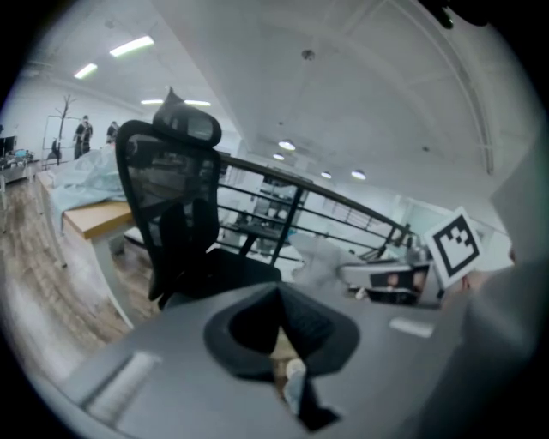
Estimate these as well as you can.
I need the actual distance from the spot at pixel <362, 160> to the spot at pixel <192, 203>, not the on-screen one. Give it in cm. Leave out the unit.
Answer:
572.0
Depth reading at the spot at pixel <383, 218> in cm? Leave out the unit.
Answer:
122.9
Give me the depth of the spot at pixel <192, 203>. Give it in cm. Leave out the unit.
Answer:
47.6
